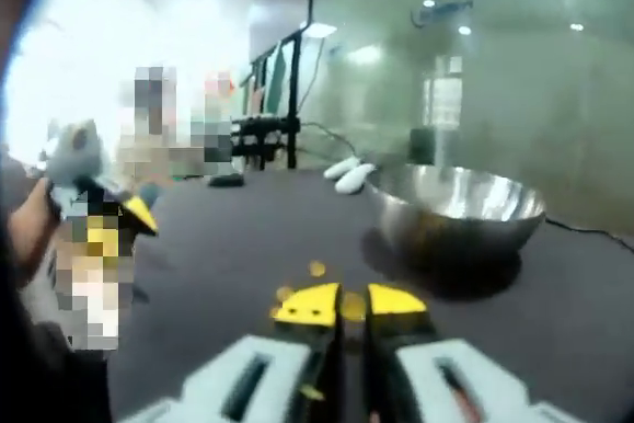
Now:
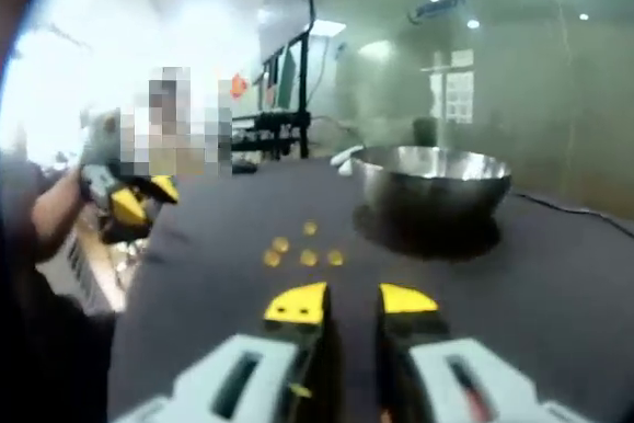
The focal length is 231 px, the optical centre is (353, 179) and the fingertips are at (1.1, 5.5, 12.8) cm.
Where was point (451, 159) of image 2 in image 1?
[472, 184]
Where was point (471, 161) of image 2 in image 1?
[493, 185]
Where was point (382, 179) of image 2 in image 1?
[407, 216]
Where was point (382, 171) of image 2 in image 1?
[408, 207]
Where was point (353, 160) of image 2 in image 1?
[366, 185]
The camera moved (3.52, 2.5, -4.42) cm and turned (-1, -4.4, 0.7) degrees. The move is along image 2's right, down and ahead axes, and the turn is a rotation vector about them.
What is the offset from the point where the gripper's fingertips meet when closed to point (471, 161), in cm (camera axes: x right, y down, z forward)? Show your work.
Same point in image 1: (493, 185)
Lens distortion: too large to triangulate
Depth ≈ 31.3 cm
Right of the camera ≈ 17.7 cm
Down from the camera ≈ -2.7 cm
Offset = (right, down, depth) - fingertips = (17.7, -2.7, 31.3) - (1.1, 5.5, 12.8) = (16.6, -8.2, 18.5) cm
Between the fingers? no
